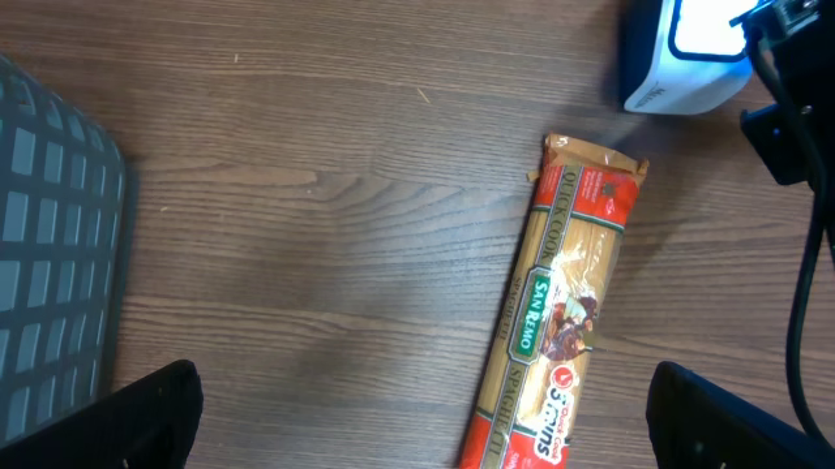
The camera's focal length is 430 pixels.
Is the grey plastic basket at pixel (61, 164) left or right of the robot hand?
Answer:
left
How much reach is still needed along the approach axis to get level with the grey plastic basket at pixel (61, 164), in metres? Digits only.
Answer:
0.187
